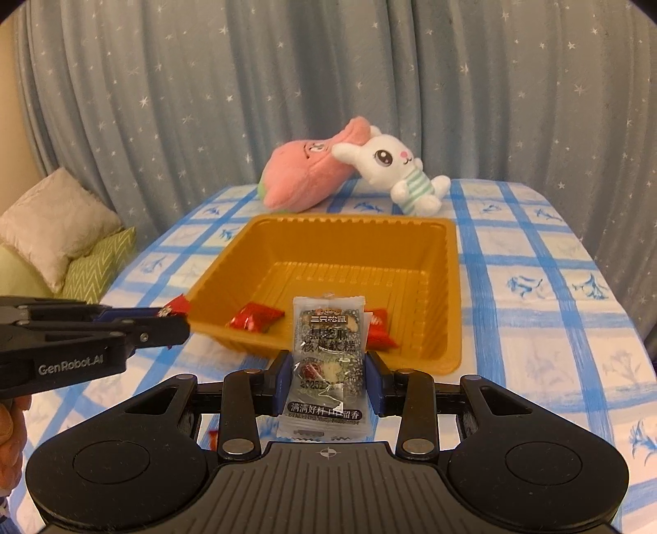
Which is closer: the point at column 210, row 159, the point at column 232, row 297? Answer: the point at column 232, row 297
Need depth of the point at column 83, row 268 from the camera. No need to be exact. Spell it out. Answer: seven hundred fifty-four millimetres
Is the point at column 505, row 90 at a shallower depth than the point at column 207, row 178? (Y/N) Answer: Y
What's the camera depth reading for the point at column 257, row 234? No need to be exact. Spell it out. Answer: four hundred eleven millimetres
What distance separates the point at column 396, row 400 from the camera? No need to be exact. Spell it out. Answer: ninety millimetres
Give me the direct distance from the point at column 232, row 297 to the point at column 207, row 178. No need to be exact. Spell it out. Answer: six hundred forty-eight millimetres
